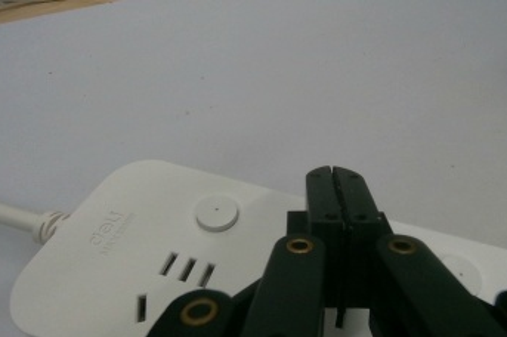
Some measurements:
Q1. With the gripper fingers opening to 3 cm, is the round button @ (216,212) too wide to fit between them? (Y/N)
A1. N

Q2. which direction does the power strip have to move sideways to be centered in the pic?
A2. right

